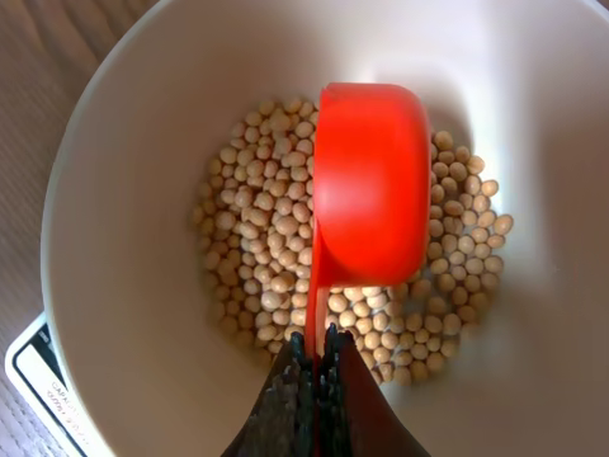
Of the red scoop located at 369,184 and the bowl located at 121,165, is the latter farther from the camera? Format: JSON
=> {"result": true}
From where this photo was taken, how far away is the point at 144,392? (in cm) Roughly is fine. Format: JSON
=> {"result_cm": 12}
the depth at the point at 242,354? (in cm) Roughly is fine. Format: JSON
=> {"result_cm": 15}
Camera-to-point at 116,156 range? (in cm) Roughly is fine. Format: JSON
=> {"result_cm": 12}
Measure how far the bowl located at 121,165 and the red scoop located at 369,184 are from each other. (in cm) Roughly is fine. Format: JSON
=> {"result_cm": 7}
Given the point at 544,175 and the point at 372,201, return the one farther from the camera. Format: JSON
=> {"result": "point at 544,175"}
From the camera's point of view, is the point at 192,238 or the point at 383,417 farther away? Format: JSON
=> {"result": "point at 192,238"}
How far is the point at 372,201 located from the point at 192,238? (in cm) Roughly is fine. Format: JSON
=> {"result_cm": 8}
